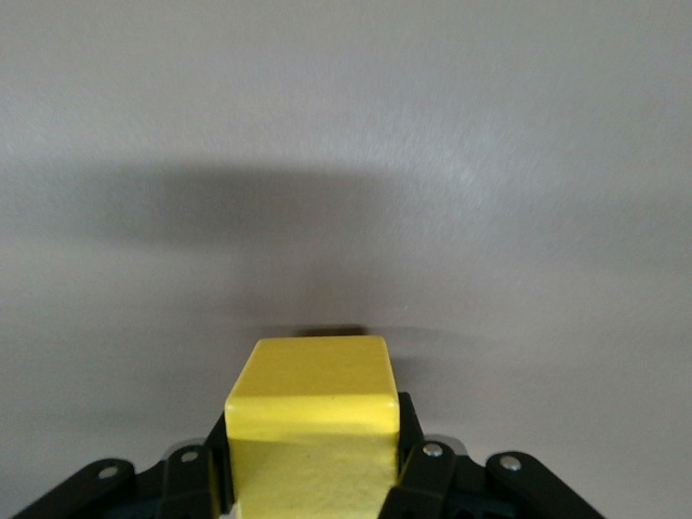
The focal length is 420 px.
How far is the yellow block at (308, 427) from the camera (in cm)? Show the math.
Actual size ~ 4.9 cm
Edge pixels: (227, 427), (398, 427)
Size in the image = 398 - 227 = 171 px
Distance from the camera = focal length * actual size / size in the image = 420 * 4.9 / 171 = 12.0 cm
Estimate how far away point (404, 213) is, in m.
0.168
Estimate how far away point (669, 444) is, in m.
0.190
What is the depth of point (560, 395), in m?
0.184
